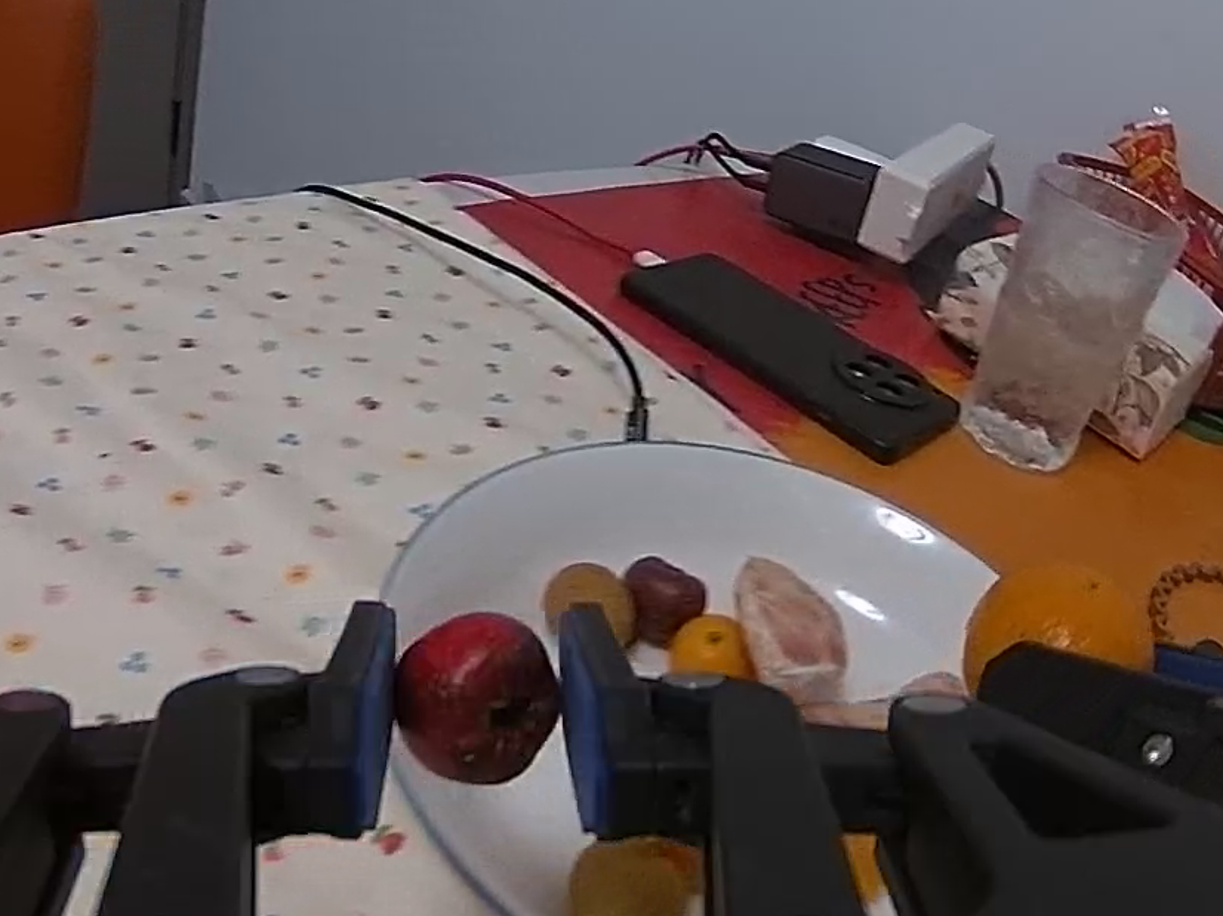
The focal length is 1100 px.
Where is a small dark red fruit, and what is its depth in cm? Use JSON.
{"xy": [478, 696], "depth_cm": 13.2}
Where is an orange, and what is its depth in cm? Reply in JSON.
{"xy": [1059, 629], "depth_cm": 17.2}
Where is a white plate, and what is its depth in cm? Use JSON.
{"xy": [498, 514], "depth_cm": 31.8}
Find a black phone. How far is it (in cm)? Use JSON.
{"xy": [795, 351], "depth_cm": 50.1}
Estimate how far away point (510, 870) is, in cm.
22.8
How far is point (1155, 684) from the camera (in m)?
0.15
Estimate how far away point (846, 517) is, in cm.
34.7
